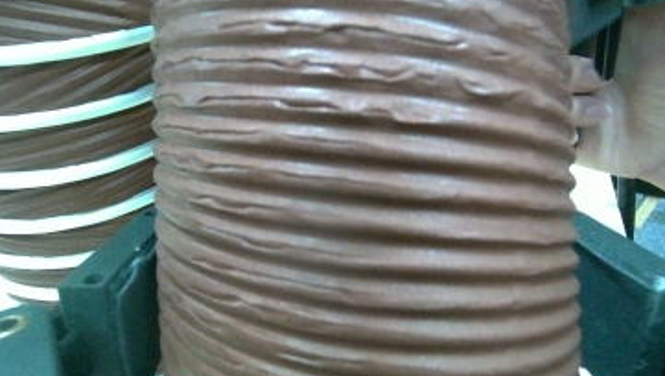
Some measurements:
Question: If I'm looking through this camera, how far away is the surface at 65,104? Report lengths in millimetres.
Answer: Around 94 mm.

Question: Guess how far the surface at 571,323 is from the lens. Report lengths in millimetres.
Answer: Around 62 mm.

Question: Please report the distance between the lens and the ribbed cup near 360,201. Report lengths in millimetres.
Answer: Around 52 mm.

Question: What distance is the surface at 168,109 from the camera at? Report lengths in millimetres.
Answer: Around 64 mm.

